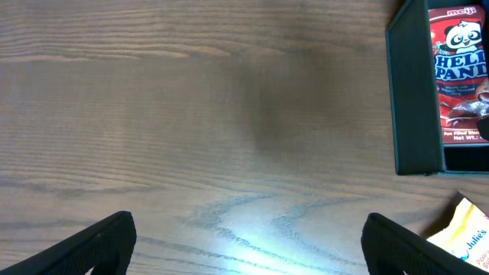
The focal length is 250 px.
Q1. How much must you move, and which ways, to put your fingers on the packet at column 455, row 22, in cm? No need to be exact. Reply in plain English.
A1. It needs 21 centimetres right, 7 centimetres up and 20 centimetres forward.

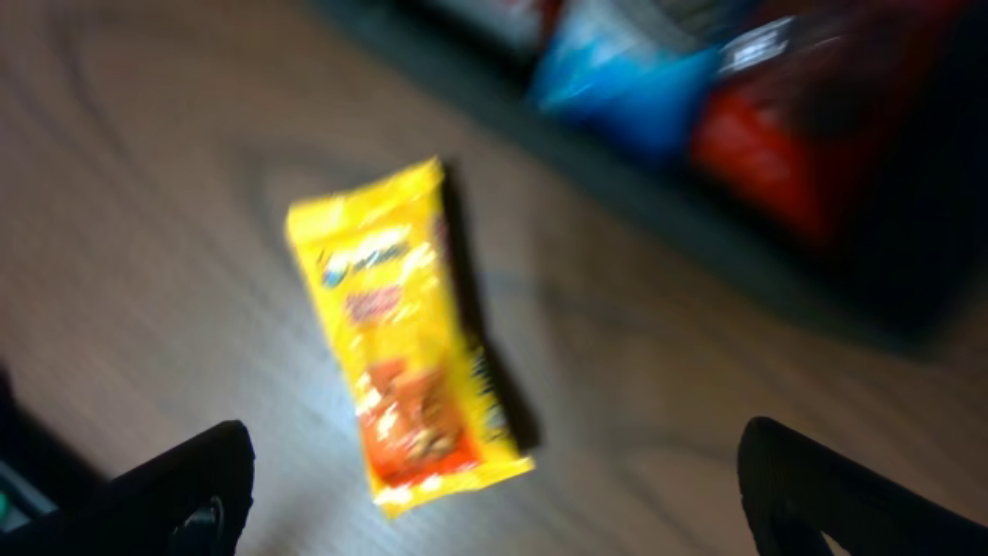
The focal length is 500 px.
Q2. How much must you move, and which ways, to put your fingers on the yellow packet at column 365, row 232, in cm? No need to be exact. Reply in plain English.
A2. It needs 5 centimetres left, 1 centimetre up and 11 centimetres forward.

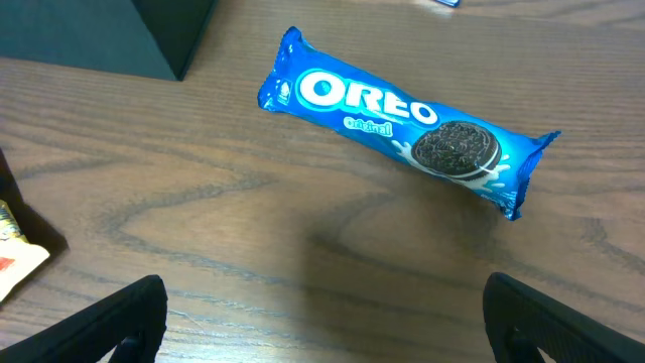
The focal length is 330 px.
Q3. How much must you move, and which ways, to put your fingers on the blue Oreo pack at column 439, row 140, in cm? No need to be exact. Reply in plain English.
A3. It needs 7 centimetres right, 1 centimetre up and 11 centimetres forward.

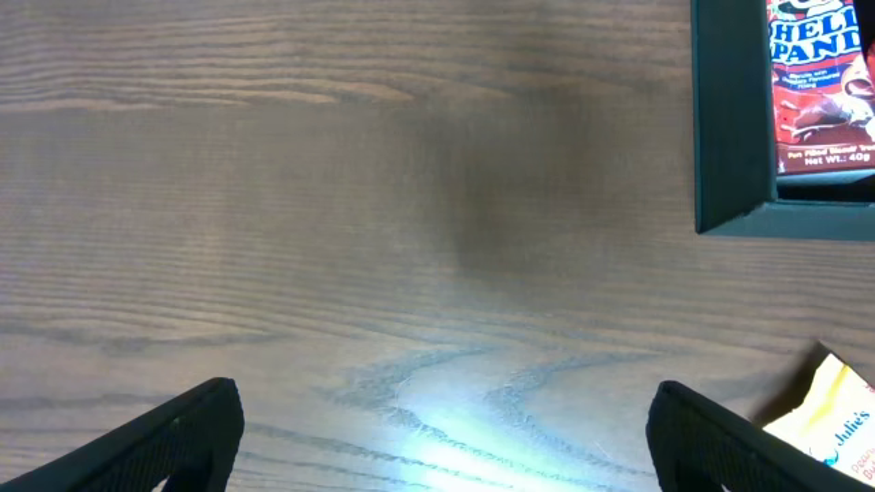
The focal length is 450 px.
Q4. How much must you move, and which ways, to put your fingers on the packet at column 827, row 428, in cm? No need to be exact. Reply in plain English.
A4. It needs 22 centimetres right, 13 centimetres down and 11 centimetres forward.

